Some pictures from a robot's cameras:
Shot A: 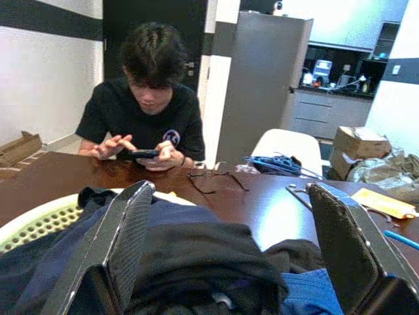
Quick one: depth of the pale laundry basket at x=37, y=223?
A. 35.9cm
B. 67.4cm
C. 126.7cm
A. 35.9cm
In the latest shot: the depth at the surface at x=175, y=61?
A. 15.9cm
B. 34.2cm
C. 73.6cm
C. 73.6cm
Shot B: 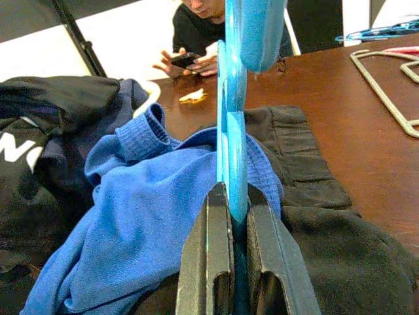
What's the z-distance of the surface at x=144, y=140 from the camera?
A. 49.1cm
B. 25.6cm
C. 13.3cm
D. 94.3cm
B. 25.6cm
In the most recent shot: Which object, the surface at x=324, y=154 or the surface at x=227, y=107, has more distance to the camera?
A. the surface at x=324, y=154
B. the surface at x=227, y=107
A. the surface at x=324, y=154
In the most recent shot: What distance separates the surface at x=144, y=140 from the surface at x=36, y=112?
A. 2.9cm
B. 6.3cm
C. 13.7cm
C. 13.7cm
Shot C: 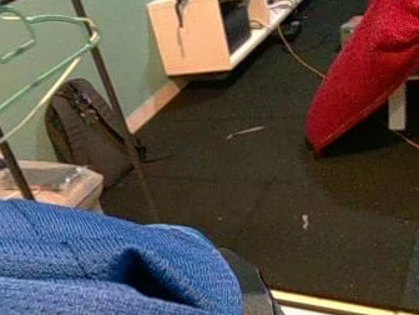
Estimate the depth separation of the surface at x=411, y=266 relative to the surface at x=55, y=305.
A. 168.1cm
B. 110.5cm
B. 110.5cm
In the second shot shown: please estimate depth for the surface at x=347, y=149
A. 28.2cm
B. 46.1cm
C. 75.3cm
A. 28.2cm
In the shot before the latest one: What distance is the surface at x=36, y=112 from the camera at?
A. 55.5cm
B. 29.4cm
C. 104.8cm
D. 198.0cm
B. 29.4cm
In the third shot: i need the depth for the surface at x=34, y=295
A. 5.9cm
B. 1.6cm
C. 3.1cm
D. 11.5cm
A. 5.9cm
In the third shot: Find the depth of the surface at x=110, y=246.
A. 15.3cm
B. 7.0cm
B. 7.0cm
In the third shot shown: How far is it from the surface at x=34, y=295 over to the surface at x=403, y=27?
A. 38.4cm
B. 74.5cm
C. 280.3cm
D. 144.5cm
D. 144.5cm
